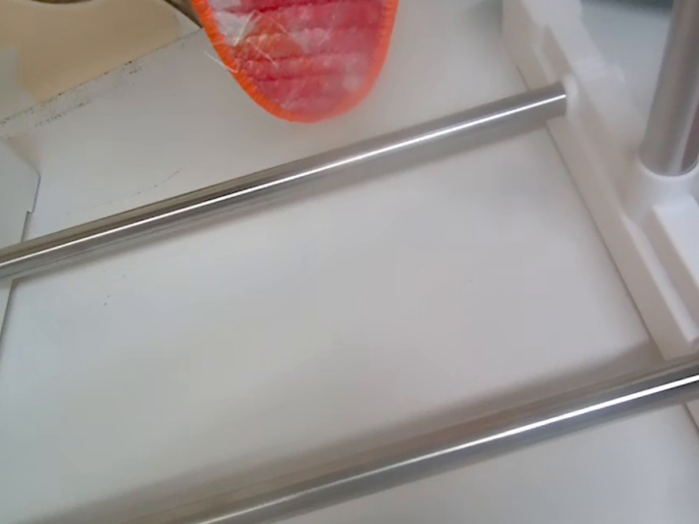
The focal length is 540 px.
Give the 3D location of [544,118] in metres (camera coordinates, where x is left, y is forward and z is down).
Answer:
(-0.108, 0.291, -0.073)

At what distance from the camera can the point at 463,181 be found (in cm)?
30.9

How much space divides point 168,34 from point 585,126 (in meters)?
0.372

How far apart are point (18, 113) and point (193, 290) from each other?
28.5cm

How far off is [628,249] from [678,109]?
68 mm

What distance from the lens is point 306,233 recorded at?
31.6 centimetres

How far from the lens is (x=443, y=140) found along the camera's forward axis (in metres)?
0.308

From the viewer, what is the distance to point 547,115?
0.944 feet

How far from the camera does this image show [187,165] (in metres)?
0.379

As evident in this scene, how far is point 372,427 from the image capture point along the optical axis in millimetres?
241

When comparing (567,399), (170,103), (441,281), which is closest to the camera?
(567,399)

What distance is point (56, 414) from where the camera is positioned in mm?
291

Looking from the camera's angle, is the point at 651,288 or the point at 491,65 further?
the point at 491,65

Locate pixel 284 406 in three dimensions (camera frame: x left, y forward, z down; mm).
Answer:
(30, 259, 65)

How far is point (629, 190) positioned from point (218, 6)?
0.194m

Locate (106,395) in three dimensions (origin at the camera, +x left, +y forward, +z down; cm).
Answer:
(12.2, 29.0, 6.5)

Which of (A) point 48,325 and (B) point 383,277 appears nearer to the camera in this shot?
(B) point 383,277

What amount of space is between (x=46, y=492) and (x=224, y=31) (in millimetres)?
216

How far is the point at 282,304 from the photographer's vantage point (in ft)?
0.959

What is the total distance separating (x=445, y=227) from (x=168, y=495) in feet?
0.603

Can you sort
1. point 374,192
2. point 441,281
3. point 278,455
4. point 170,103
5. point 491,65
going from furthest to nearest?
point 170,103, point 491,65, point 374,192, point 441,281, point 278,455

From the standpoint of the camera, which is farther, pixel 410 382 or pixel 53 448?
pixel 53 448

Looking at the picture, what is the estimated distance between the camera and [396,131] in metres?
0.314
